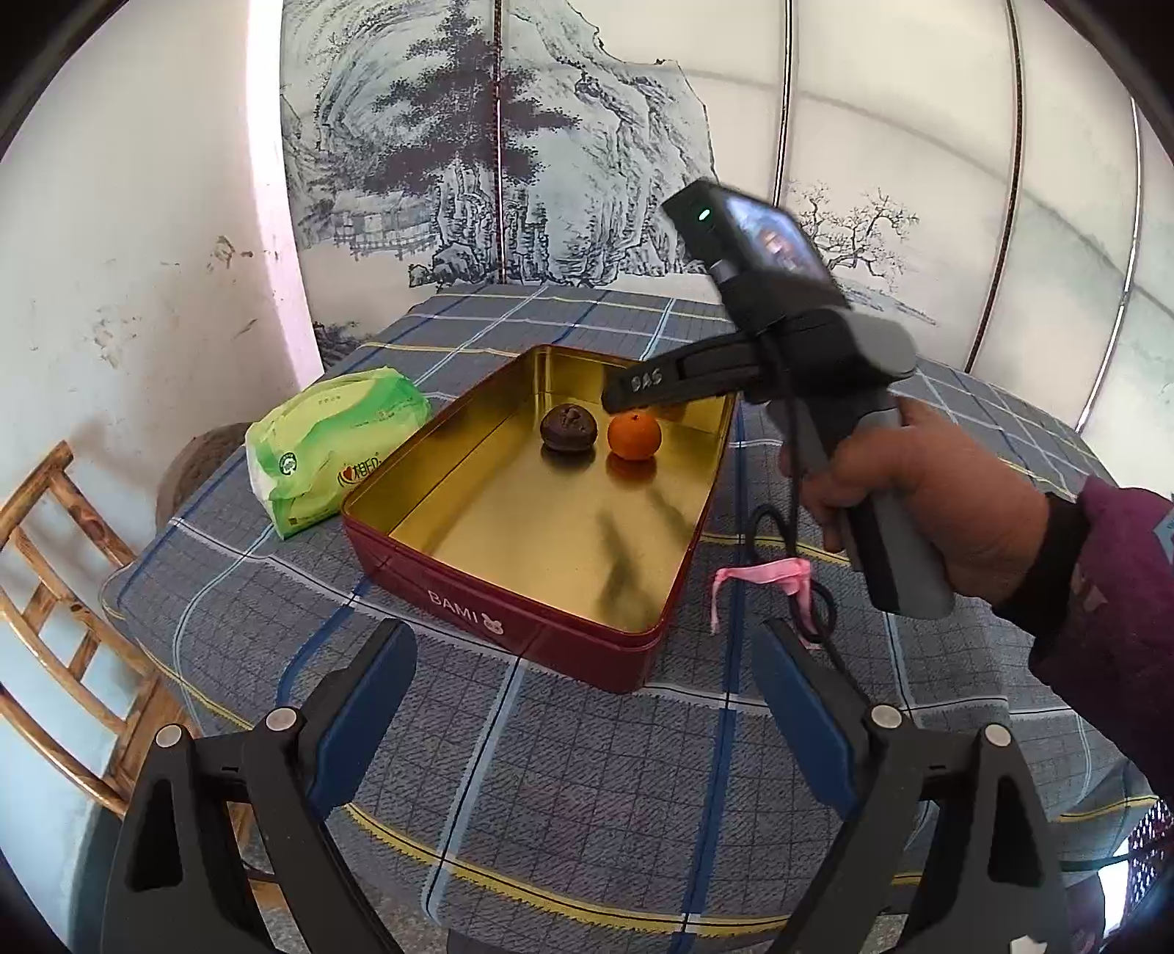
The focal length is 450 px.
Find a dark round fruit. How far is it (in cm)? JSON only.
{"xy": [569, 428], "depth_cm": 32.1}
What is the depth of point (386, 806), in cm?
14.7
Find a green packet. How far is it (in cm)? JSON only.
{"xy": [315, 445], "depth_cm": 25.3}
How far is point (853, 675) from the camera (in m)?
0.197
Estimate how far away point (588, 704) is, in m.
0.192
